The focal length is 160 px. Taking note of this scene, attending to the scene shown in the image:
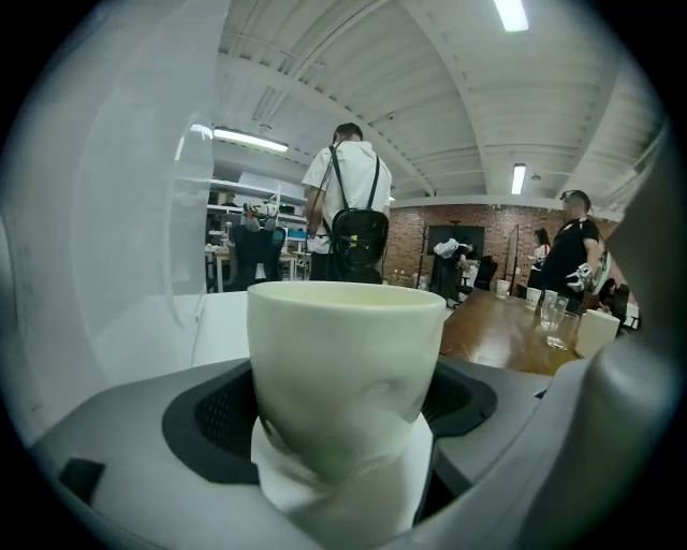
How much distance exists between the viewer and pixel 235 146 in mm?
2389

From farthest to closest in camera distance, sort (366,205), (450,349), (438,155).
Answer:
(438,155)
(366,205)
(450,349)

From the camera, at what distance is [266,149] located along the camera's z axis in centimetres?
271.2

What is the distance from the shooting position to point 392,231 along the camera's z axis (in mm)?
5123

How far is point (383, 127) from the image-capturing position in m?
2.03

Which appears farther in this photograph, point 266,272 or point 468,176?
point 468,176

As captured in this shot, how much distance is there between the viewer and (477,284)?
2634 millimetres

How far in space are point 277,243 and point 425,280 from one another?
3.83 m

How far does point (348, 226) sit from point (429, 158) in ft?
11.03

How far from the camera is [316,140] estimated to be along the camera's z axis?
2541mm

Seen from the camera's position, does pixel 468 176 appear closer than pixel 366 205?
No

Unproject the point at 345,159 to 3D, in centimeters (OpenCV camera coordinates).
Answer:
(0.4, -53.6, 66.3)

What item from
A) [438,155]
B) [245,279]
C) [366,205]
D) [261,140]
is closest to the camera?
[366,205]

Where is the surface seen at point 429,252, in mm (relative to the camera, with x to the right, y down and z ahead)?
(2058, -527, 3622)

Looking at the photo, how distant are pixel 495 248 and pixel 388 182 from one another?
4.15 metres

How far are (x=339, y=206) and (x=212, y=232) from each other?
2565 mm

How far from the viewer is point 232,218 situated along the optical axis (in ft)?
6.69

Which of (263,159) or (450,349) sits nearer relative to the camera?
(450,349)

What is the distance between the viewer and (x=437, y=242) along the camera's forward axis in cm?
347.0

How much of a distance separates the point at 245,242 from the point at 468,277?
414.5 centimetres

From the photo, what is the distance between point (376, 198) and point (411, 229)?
4455mm

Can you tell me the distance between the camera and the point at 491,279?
2.39 metres

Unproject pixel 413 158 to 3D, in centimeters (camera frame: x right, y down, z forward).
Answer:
(143.1, -239.8, 277.6)
